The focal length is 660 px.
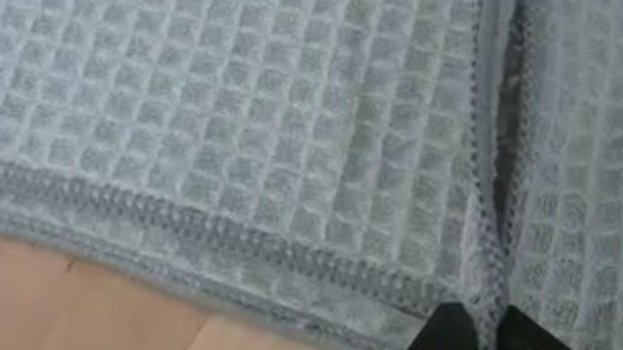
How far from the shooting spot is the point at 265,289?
0.437 feet

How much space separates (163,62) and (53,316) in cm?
5.8

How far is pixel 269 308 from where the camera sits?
0.132 m

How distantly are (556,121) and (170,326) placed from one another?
0.293ft

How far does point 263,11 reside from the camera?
0.498 feet

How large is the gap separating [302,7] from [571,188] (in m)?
0.070

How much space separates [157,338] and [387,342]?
0.150ft

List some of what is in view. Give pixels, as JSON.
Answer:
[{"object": "hem", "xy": [497, 273]}]

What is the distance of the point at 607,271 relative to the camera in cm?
12.0

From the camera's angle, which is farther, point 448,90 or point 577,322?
point 448,90

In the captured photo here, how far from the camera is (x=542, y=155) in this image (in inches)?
5.16

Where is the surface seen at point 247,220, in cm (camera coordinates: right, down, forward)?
(-1.2, 0.9, 13.7)

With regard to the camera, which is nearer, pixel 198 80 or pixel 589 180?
pixel 589 180

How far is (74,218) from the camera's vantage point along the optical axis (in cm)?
14.4

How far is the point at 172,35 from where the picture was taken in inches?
6.03

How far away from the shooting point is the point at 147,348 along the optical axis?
13.5cm

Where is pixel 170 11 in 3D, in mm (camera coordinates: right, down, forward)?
(-30, -36, 155)
